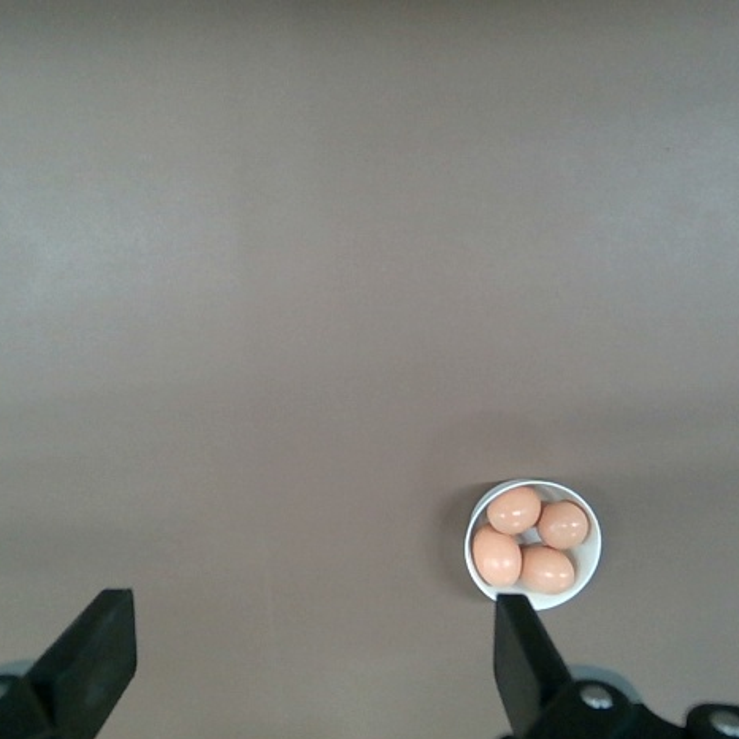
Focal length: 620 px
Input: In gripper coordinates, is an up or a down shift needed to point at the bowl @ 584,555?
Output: Down
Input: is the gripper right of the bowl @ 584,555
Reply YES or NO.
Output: NO
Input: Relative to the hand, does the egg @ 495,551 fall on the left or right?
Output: Right
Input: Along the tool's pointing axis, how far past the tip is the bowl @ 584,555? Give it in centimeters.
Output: Roughly 35.0cm
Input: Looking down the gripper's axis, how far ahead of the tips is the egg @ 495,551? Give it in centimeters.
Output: Roughly 35.0cm
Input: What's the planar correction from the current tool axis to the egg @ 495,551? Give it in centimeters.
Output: Right: 13.0cm, down: 12.6cm
